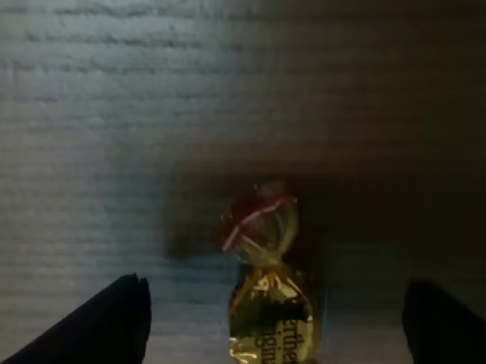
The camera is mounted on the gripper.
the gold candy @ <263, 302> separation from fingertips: 6 millimeters
